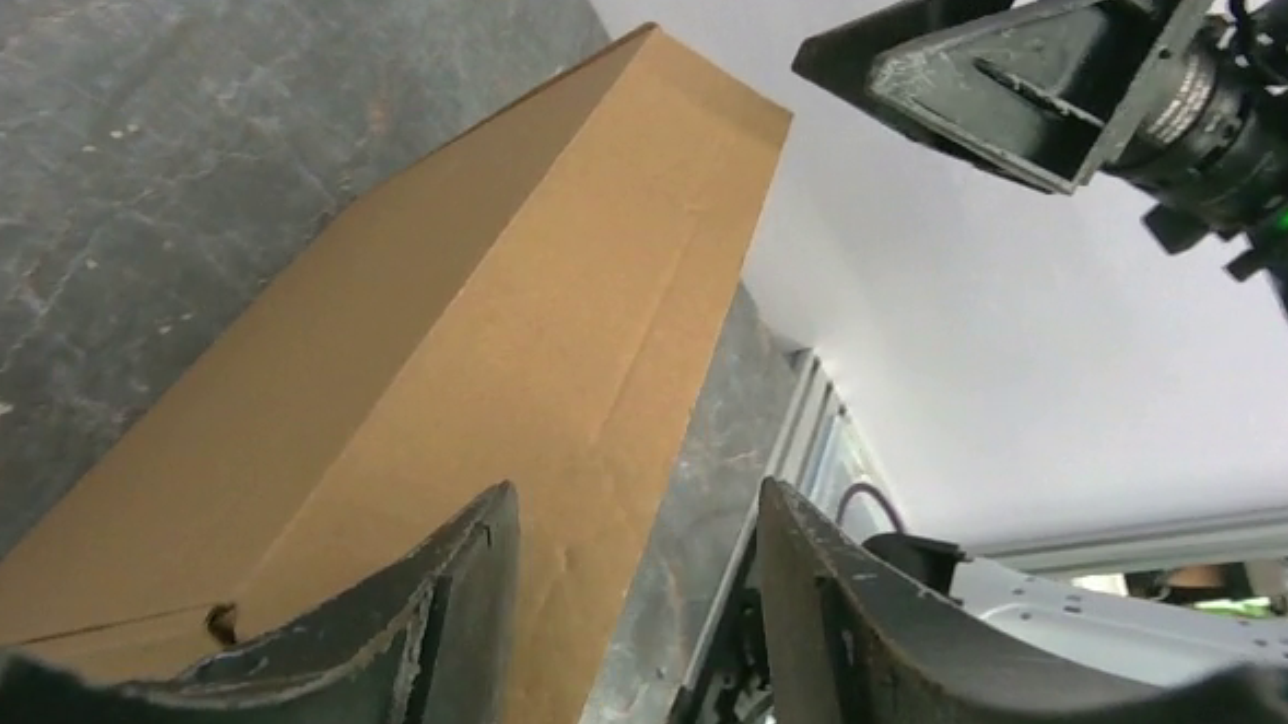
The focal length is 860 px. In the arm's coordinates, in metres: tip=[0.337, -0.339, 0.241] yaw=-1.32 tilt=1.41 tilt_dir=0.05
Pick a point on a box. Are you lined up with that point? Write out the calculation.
Box: at (510, 311)
Going straight down, the gripper lands at: (93, 641)
Gap right in the picture ≈ 0.006 m
Gap up in the picture ≈ 0.057 m
Picture right, in the arm's axes = (cos(yaw), sin(yaw)) = (cos(-1.32), sin(-1.32)) = (0.248, -0.969)
Picture up, in the arm's axes = (-sin(yaw), cos(yaw)) = (0.969, 0.248)
Move = gap right · picture right + gap up · picture up = 0.006 · (0.248, -0.969) + 0.057 · (0.969, 0.248) = (0.057, 0.008) m
Goal = tip + move = (0.337, -0.339) + (0.057, 0.008) = (0.394, -0.331) m
Length of the move = √(0.057² + 0.008²) = 0.058 m
Lined up (within 0.02 m)? 0.058 ≥ 0.02, so no
